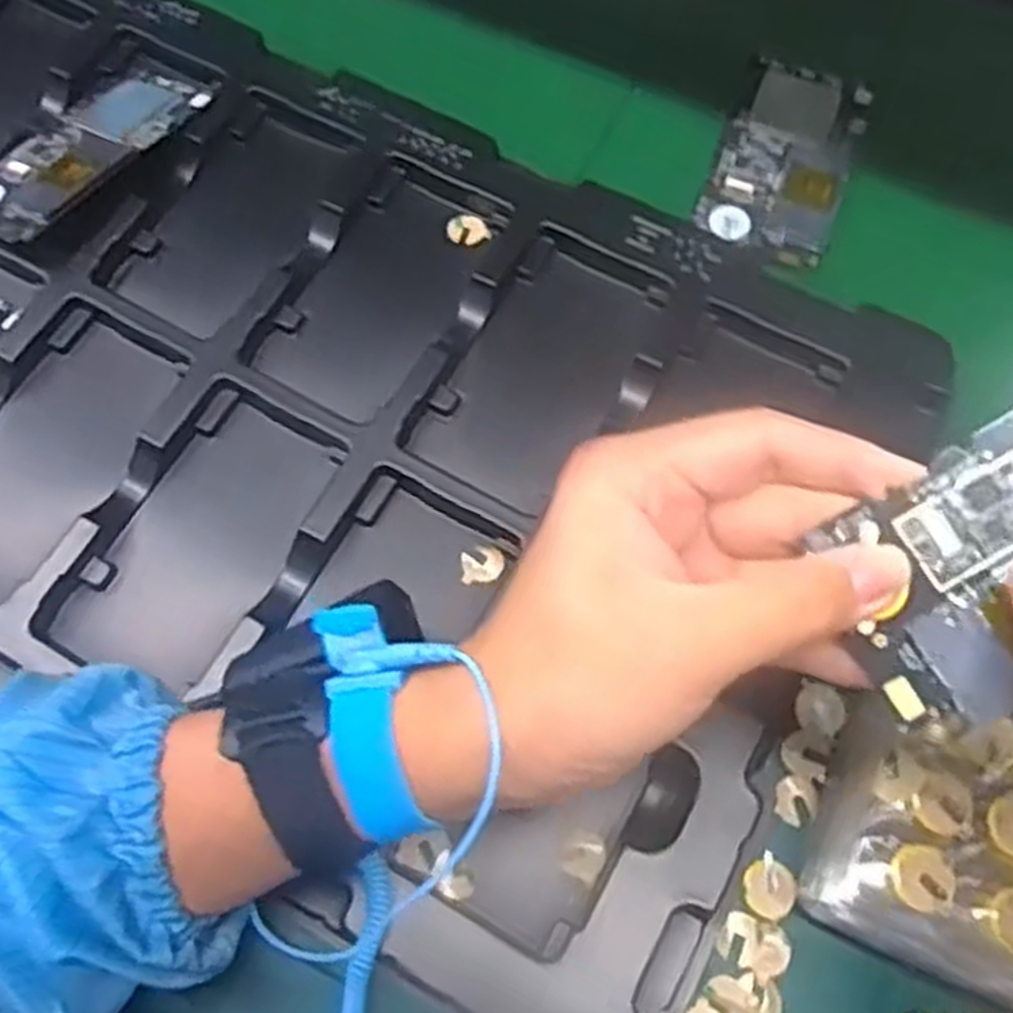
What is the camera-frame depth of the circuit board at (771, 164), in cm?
51.5
